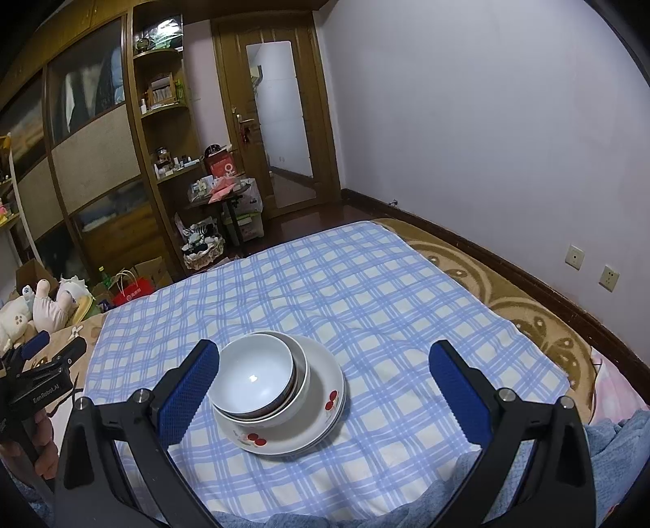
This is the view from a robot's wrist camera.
Between the checked bedspread at <366, 293> and the plate at <321, 410>, the one that comes first in depth is the plate.
Between pixel <154, 350> and pixel <239, 175>, the one that comes first in depth is pixel <154, 350>.
Between pixel <208, 74> and pixel <413, 276>, the one that comes first in depth is pixel <413, 276>.
Between pixel <261, 128> and pixel <276, 298>, the one that comes first in depth is pixel <276, 298>.
Measured from the camera, pixel <360, 304> is 45.1 centimetres away.
The straight-line distance between pixel <239, 175> and the checked bedspread at <366, 293> is 168.1 centimetres.
